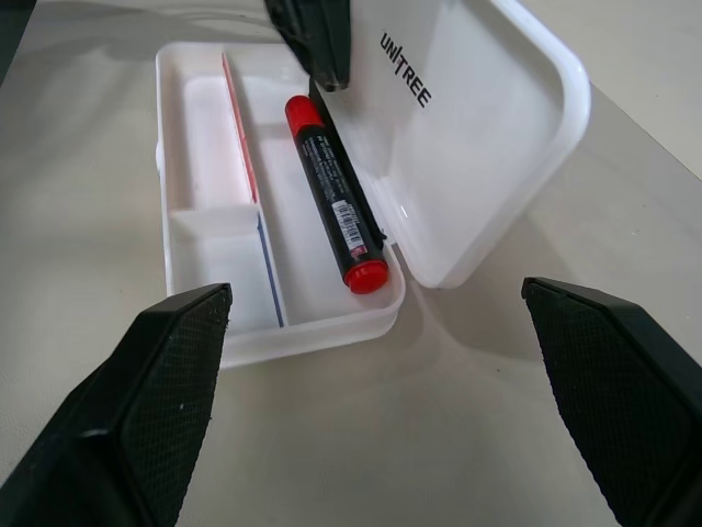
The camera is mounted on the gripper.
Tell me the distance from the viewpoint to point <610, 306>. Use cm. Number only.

7.5

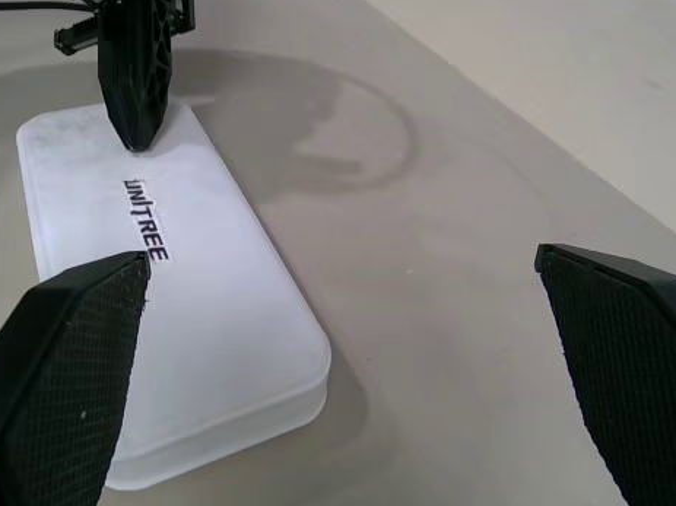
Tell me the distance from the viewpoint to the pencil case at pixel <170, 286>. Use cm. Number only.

19.3

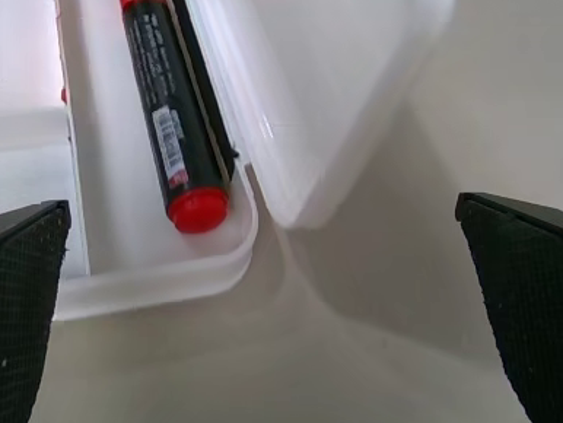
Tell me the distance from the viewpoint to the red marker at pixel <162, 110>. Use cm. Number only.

18.4

